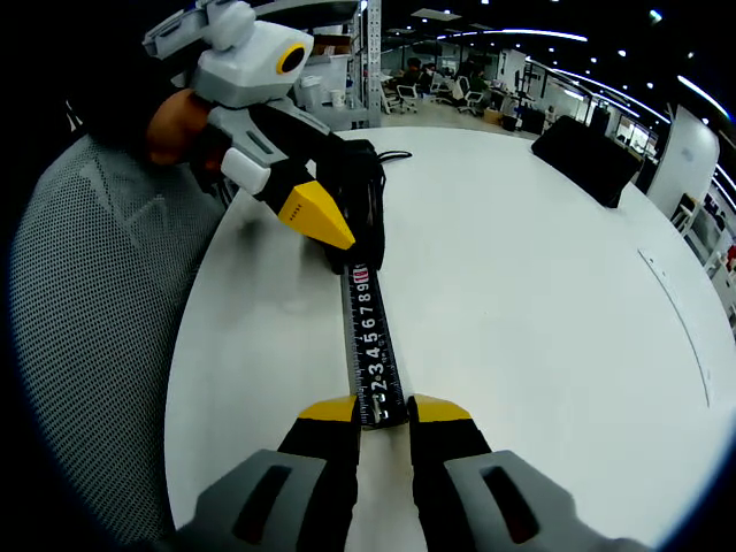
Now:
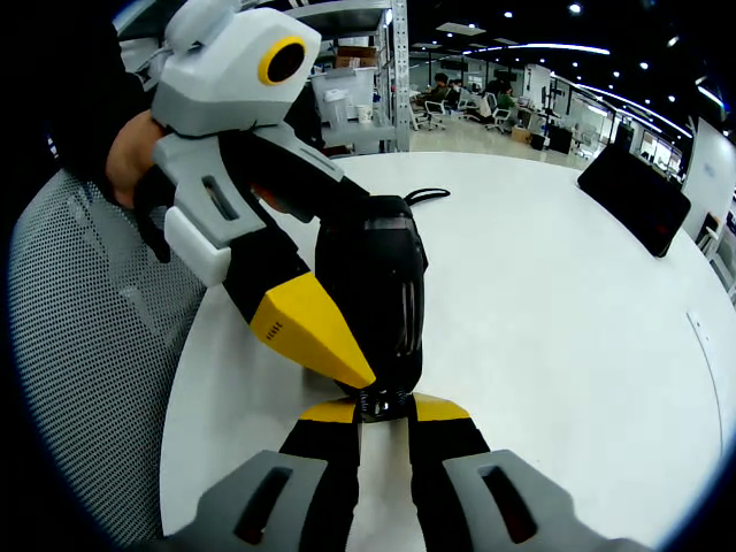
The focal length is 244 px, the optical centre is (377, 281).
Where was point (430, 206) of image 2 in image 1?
[396, 164]
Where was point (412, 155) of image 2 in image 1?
[382, 130]
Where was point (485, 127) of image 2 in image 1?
[458, 109]
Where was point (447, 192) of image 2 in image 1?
[410, 154]
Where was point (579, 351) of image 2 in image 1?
[520, 253]
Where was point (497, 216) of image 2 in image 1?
[451, 170]
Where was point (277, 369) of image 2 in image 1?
[284, 268]
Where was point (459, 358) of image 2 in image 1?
[420, 250]
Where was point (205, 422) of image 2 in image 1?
[220, 319]
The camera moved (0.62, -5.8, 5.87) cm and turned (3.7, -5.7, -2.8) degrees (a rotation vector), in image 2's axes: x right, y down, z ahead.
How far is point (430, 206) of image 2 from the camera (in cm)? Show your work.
In image 1: (396, 164)
Lens distortion: too large to triangulate
Depth by eye ~ 26.5 cm
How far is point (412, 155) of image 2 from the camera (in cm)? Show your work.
In image 1: (382, 130)
Lens distortion: too large to triangulate
Depth by eye ~ 40.3 cm
